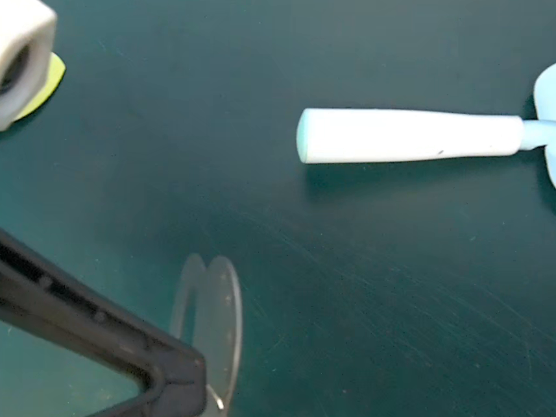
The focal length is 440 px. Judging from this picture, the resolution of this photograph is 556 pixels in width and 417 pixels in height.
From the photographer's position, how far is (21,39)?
10.7 cm

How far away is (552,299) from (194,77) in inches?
8.97

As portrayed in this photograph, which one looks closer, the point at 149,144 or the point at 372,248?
the point at 372,248

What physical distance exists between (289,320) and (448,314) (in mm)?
72

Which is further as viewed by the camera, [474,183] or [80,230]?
[80,230]

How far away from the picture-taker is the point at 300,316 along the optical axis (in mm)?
219

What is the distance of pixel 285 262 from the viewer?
0.23m

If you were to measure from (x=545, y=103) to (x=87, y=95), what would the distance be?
0.27m

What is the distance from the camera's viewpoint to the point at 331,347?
21.2 cm

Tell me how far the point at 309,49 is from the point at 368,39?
3.5 cm

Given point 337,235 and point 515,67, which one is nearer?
point 337,235

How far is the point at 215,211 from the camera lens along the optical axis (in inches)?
9.87

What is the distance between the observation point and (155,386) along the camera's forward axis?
102 mm

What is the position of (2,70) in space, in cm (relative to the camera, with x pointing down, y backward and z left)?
(-3.3, -10.5, 7.1)

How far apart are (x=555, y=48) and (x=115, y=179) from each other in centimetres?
25.4

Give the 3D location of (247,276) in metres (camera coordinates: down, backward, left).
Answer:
(0.034, -0.232, 0.017)

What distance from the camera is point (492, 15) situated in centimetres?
27.4

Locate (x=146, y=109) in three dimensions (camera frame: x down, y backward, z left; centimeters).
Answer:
(-6.2, -28.8, 8.9)

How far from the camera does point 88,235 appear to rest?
0.26 m

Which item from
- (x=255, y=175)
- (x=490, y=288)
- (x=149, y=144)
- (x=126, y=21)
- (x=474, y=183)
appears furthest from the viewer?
(x=126, y=21)

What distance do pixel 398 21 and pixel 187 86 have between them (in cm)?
13.3

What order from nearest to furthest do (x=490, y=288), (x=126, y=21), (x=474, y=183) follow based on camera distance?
(x=490, y=288) → (x=474, y=183) → (x=126, y=21)

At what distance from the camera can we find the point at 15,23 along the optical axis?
10.6 centimetres
